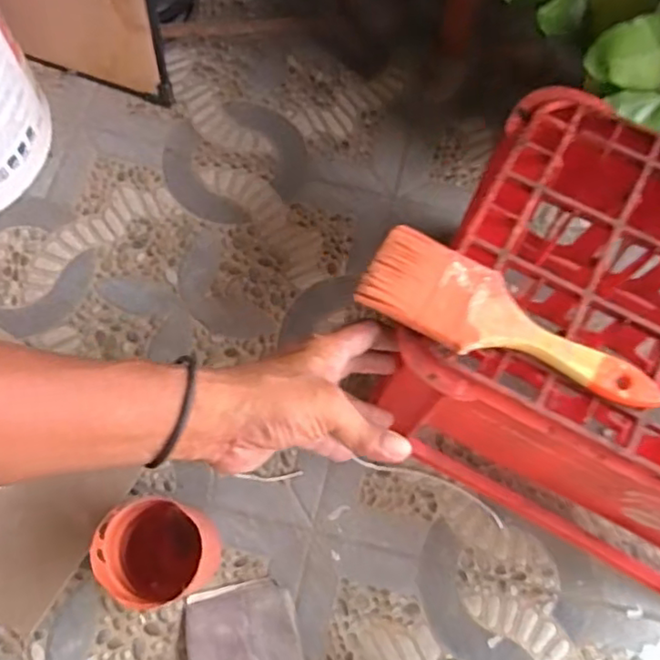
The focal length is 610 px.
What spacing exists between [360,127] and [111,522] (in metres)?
0.547

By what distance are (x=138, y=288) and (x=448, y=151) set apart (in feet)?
1.359

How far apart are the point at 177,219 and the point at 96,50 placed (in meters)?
0.216

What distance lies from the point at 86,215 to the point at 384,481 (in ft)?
1.505

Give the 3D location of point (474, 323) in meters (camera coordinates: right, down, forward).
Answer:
(0.096, -0.004, 0.405)

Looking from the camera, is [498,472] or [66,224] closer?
[498,472]

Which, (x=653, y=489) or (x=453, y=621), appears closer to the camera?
(x=653, y=489)

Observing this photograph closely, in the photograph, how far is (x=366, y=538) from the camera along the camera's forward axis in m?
0.612

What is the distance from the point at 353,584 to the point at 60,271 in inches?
18.38

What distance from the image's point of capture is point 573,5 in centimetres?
58.7

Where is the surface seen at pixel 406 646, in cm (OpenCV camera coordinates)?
(7.4, 30.5, 58.1)

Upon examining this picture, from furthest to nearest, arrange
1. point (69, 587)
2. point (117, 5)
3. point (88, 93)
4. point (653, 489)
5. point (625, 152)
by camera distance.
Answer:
point (88, 93)
point (117, 5)
point (69, 587)
point (625, 152)
point (653, 489)

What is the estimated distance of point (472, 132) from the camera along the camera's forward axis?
2.573 ft

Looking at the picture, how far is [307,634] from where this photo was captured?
584mm

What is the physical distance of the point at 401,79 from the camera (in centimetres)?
80.2

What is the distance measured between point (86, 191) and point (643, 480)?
0.655m

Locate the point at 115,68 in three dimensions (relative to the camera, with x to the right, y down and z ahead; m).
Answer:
(-0.252, -0.306, 0.734)

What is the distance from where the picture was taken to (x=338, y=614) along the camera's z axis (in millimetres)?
590

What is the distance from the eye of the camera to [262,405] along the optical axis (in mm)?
358

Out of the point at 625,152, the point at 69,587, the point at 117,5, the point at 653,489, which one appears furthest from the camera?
the point at 117,5

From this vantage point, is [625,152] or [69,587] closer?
[625,152]

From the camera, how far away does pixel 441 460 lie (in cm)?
61.4

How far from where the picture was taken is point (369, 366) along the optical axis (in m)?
0.468
